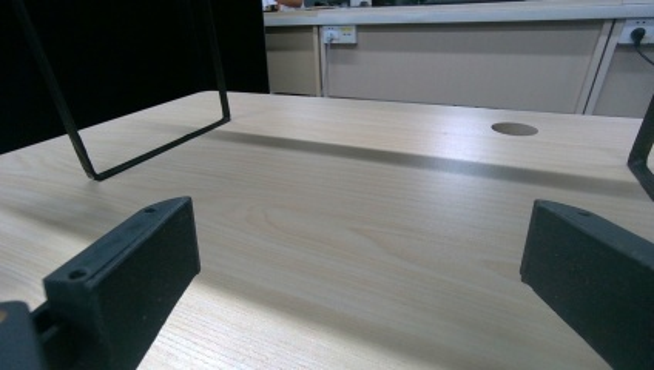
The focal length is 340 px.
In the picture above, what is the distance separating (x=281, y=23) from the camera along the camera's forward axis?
5.900 ft

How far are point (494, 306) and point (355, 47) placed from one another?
173.6 cm

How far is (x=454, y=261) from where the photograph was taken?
214 mm

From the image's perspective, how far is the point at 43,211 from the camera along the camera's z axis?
0.282m

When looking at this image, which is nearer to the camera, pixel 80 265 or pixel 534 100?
pixel 80 265

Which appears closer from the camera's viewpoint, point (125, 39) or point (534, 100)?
point (125, 39)

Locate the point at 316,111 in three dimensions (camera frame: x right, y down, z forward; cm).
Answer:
(-1.6, -11.6, 53.1)

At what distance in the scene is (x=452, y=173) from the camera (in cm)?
32.4

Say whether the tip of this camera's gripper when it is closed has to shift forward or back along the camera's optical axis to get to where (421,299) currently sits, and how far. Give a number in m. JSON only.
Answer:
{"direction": "forward", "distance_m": 0.075}

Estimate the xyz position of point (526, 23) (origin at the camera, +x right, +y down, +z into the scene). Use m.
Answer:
(0.833, -0.674, 1.390)

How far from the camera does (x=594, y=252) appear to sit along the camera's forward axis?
0.239 ft

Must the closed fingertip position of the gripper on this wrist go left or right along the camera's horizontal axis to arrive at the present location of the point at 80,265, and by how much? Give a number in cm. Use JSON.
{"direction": "left", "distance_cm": 5.3}

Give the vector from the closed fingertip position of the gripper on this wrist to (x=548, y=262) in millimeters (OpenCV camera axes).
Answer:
(48, 13, -27)

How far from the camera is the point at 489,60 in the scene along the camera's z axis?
150.3 centimetres

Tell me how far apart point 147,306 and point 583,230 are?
98mm

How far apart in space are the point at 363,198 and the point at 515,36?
4.986ft

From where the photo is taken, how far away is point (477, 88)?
157.4cm

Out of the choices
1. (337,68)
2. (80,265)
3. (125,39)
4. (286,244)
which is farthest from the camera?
(337,68)

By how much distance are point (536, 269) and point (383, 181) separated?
229 mm

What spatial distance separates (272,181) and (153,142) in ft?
0.667

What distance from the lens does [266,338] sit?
168mm

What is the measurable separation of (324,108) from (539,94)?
4.454ft

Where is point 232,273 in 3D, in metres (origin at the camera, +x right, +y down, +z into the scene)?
(-0.060, 0.056, 0.210)

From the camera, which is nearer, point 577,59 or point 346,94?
point 577,59

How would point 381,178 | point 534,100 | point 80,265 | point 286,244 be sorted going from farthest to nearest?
1. point 534,100
2. point 381,178
3. point 286,244
4. point 80,265

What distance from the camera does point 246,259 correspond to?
8.74 inches

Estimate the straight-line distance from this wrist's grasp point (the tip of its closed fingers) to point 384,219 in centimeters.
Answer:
15.3
